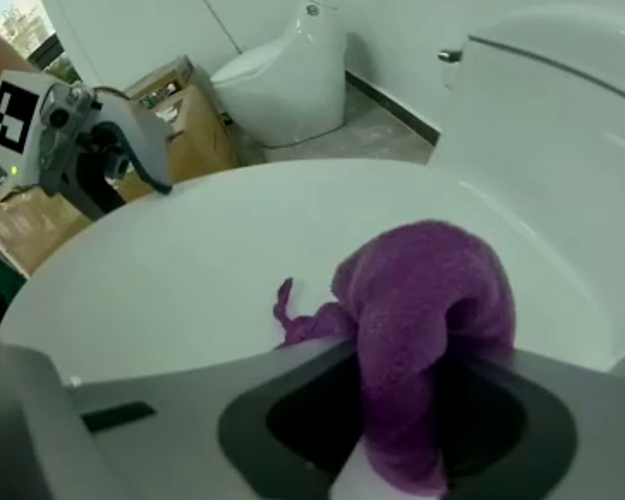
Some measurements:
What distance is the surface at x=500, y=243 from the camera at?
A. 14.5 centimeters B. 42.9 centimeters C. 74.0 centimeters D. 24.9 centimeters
D
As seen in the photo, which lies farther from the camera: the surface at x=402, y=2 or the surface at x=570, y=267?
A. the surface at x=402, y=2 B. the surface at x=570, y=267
A
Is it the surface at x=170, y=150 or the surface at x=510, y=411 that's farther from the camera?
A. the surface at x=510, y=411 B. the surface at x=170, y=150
B
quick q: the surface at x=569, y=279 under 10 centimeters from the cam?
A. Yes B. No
B
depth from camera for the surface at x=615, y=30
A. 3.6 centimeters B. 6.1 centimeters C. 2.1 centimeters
B
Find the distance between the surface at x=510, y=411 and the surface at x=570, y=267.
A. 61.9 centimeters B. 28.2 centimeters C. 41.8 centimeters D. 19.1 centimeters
B
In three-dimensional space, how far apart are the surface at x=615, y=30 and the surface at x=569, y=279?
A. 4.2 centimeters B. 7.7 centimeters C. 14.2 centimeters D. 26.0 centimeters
D
